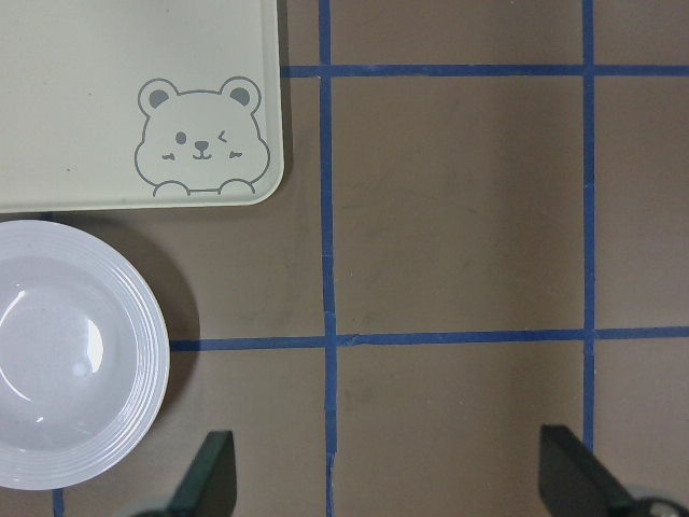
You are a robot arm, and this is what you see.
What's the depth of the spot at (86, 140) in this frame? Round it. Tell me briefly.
Approximately 0.43 meters.

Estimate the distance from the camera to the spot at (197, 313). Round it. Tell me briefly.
0.45 meters or so.

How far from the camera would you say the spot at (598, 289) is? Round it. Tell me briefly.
Maybe 0.46 meters.

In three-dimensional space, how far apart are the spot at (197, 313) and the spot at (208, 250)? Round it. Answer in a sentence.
My estimate is 0.06 meters.

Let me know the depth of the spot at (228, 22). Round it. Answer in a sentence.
The camera is 0.43 meters from the spot at (228, 22).

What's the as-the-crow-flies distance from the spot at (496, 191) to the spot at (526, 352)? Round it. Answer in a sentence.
That's roughly 0.15 meters.

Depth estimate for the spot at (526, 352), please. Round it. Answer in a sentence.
I'd say 0.46 meters.

